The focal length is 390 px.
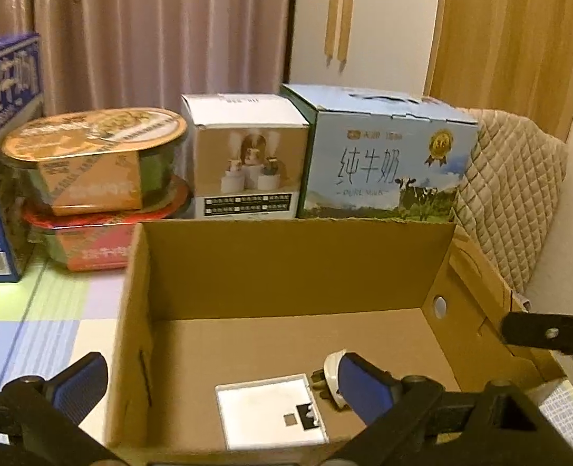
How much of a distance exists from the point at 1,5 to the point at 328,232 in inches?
53.26

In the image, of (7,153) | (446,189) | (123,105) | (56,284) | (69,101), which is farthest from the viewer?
(123,105)

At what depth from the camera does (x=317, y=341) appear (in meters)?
0.408

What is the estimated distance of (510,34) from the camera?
605 mm

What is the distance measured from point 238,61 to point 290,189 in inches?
39.90

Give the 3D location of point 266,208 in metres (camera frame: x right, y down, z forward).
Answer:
(-0.024, -0.030, 0.482)

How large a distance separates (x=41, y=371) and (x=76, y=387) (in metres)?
0.289

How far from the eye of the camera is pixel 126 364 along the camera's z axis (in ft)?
0.721

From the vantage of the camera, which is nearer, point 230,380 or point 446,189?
point 230,380

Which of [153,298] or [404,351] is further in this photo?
[404,351]

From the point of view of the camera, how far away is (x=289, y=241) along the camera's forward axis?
368 millimetres

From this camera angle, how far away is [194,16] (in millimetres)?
1141

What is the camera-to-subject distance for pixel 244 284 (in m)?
0.389

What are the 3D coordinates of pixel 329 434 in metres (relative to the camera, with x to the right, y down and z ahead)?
(0.043, 0.177, 0.318)

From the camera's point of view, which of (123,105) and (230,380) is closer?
(230,380)

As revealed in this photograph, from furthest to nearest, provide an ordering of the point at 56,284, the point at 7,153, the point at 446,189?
the point at 446,189 → the point at 56,284 → the point at 7,153

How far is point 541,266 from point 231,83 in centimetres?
115.3

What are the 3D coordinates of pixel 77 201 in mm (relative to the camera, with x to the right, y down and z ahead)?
(-216, -36, 369)

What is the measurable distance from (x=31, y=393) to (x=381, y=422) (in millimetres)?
82

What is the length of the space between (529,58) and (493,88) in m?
0.131

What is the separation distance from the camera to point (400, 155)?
1.632 ft

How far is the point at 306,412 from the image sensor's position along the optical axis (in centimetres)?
33.2

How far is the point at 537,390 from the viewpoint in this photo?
0.229m
